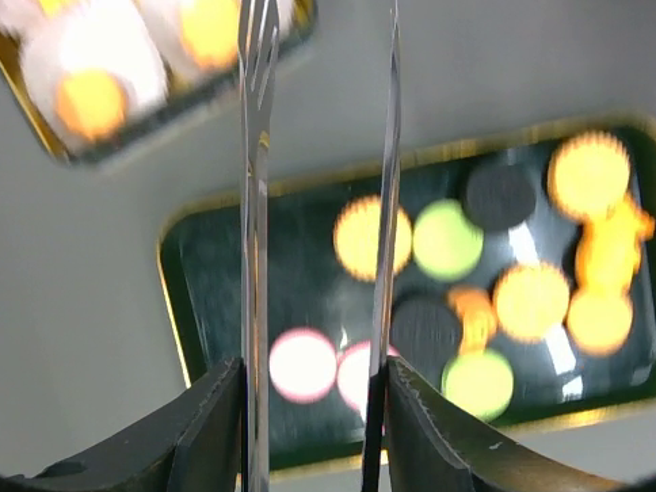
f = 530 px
**If this photo were flipped vertically, which side would the orange cookie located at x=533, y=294 be on, right or left?
a: right
b: left**
a: right

**In which direction, left or right, would the orange cookie travel across the frame if it were taken away from the middle?
a: right
b: left**
a: right

